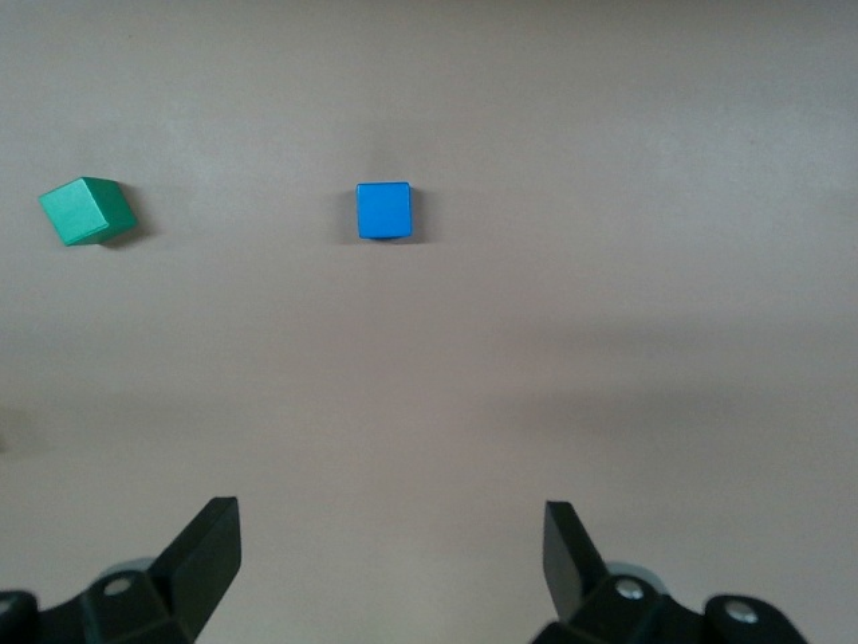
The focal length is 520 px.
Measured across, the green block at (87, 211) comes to 0.065 m.
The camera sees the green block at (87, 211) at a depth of 0.477 m.
